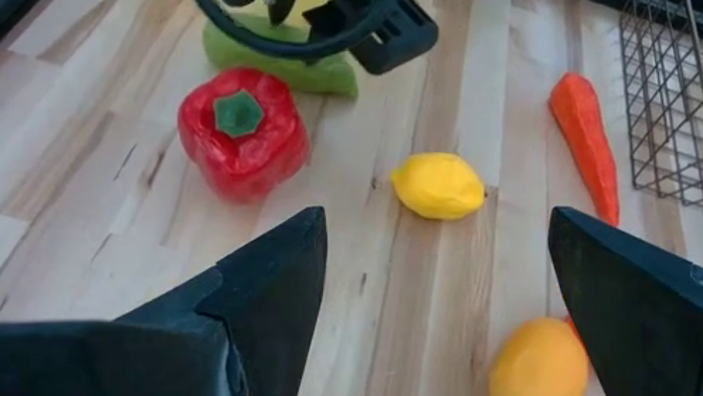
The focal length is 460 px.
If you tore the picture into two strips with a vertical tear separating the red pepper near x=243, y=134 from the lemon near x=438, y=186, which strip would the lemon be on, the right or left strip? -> Right.
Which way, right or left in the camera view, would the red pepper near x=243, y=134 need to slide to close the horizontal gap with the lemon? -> Right.
